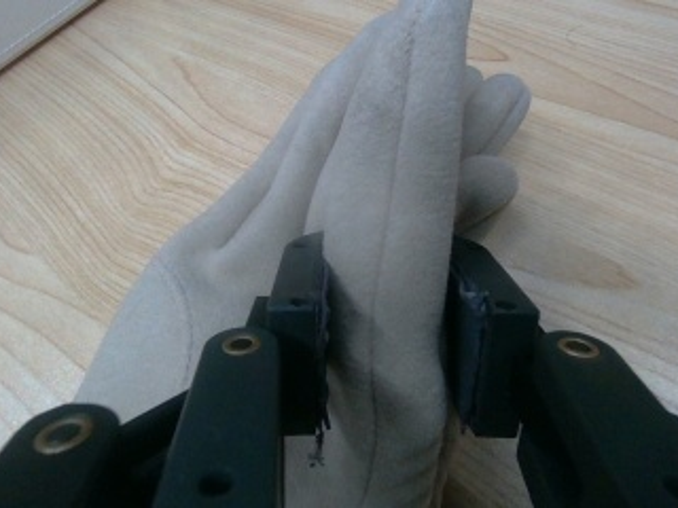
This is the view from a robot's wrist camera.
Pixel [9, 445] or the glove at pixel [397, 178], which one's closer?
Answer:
Pixel [9, 445]
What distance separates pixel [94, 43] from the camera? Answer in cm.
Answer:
21.5 cm
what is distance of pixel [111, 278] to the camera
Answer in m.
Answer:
0.145 m
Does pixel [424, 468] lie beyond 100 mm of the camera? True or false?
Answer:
False
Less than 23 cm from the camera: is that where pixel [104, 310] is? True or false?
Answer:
True
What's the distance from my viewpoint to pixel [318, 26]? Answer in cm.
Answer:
19.3 cm
